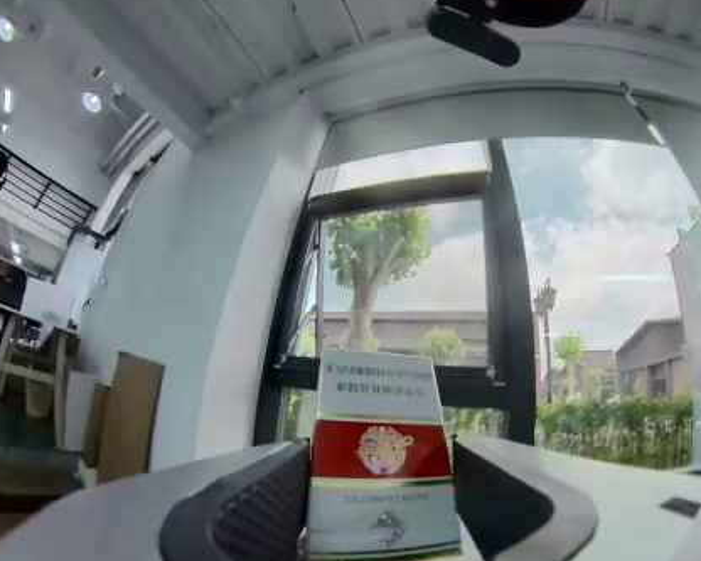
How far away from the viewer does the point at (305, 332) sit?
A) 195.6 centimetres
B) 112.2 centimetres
B
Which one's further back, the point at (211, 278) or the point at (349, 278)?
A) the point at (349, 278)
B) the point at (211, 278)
A
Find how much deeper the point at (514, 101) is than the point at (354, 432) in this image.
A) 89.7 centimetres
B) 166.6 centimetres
A
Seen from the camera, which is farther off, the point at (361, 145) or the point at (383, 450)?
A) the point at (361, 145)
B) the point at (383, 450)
A
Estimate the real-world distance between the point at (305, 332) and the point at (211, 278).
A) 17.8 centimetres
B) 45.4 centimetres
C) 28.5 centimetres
B
